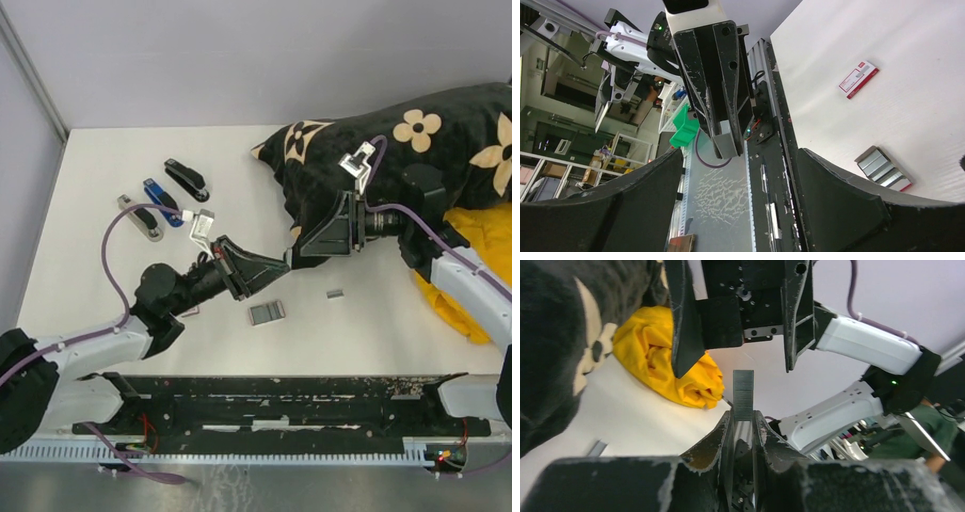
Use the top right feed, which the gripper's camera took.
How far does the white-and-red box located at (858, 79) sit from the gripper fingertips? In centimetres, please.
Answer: ~34.7 cm
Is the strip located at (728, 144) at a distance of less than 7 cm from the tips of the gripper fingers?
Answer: yes
